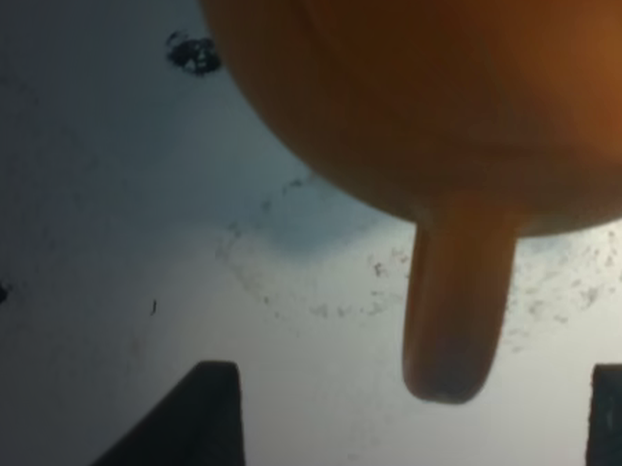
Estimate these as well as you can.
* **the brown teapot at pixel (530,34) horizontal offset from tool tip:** Right 0.8 centimetres
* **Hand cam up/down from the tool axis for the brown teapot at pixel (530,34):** Up
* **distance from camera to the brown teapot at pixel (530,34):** 7.0 centimetres
